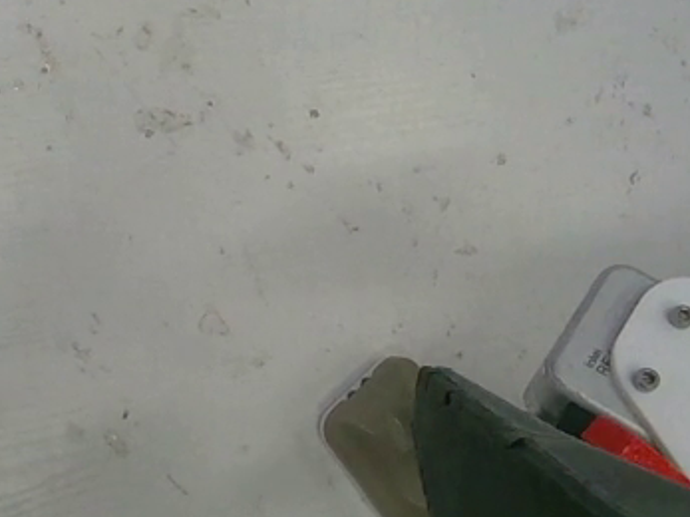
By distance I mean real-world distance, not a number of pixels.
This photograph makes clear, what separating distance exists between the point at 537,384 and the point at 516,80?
8.55 inches

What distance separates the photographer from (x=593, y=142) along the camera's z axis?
1.411 feet

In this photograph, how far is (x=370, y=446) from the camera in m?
0.34

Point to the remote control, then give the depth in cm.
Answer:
(374,408), 34.7 cm

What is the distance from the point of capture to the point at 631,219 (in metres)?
0.44

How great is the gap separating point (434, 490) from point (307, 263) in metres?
0.22

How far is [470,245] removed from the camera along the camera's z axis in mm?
394

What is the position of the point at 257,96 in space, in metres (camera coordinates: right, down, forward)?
(-0.036, -0.064, 0.345)

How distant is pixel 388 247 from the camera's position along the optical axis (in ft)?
1.22

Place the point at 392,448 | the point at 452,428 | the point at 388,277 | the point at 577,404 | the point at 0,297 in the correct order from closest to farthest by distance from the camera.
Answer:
the point at 452,428
the point at 577,404
the point at 0,297
the point at 392,448
the point at 388,277

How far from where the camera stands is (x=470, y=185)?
1.295 ft

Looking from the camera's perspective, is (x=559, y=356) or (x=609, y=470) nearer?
(x=609, y=470)

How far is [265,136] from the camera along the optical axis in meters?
0.35

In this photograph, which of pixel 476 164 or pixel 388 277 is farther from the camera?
pixel 476 164

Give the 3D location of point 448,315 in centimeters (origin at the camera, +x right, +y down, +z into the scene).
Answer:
(4.3, 2.5, 38.7)

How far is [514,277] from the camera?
40.5cm

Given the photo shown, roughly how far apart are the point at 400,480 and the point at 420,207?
0.376ft

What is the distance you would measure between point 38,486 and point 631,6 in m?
0.35
